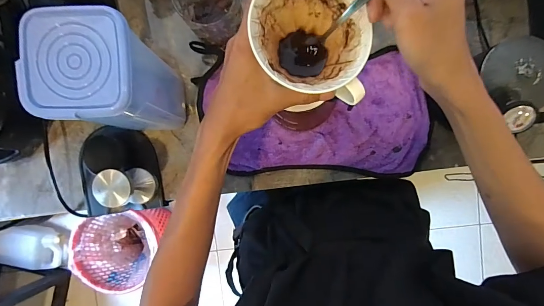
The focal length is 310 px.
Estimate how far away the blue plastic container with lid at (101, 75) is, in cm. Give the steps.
Opposite edges: (15, 78), (180, 79)
Physical size ≈ 21.0 cm
Apparent size = √((180 - 15)² + (79 - 78)²) = 165 px
Distance = focal length · physical size / apparent size = 310 · 21.0 / 165 = 39.5 cm
